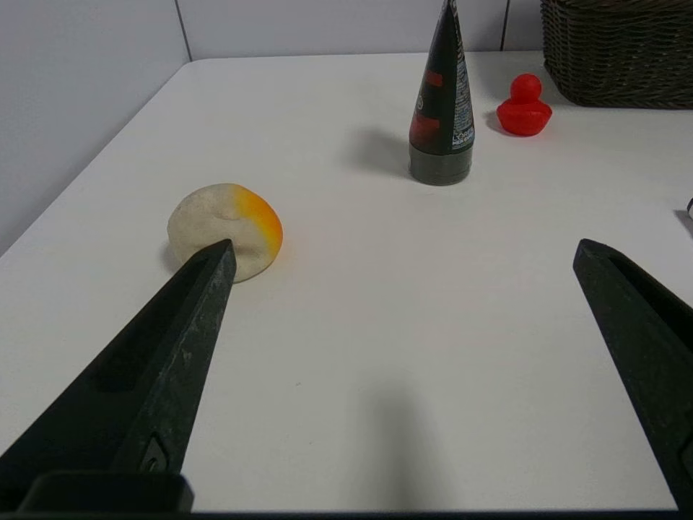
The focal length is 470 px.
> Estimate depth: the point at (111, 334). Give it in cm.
about 26.2 cm
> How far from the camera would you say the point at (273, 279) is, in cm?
about 28.6 cm
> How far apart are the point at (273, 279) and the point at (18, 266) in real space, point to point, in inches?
about 6.8 in
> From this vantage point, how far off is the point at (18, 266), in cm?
about 30.9 cm
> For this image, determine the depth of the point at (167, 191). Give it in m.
about 0.367 m
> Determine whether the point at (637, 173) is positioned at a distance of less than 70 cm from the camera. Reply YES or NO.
YES
